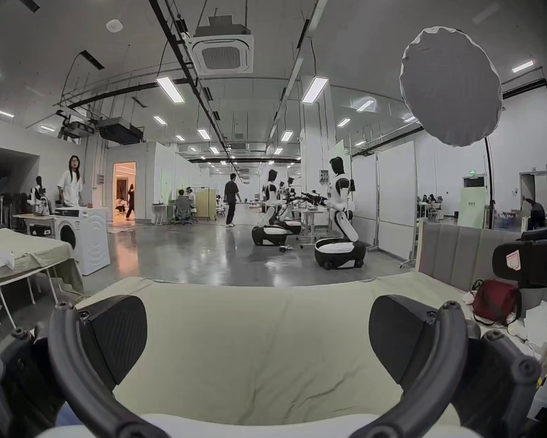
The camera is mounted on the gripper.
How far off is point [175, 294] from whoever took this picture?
approx. 0.93 meters

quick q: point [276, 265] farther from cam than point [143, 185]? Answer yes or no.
no

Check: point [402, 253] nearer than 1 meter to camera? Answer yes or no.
no

